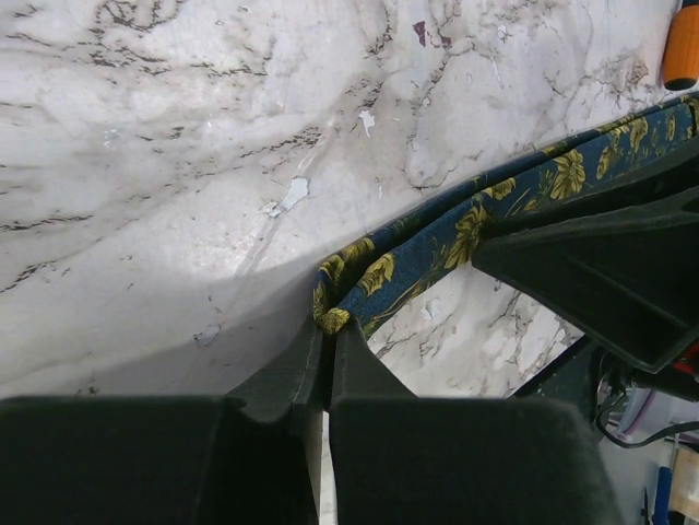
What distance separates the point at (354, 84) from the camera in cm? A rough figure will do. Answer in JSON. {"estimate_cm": 15}
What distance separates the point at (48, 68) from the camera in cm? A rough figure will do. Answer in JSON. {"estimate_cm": 10}
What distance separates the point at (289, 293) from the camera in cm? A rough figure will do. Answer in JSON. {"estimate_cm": 15}
